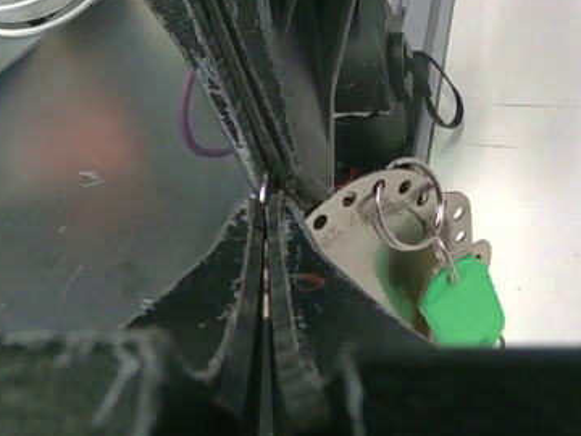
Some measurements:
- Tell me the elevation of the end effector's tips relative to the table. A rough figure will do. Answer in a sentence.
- The tips are 30 centimetres up.
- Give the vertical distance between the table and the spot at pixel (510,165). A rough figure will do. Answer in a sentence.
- Its height is 0 centimetres.
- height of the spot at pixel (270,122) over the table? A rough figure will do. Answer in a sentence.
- Its height is 31 centimetres.
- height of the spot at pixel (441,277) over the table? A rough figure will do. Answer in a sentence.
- It's 26 centimetres up.
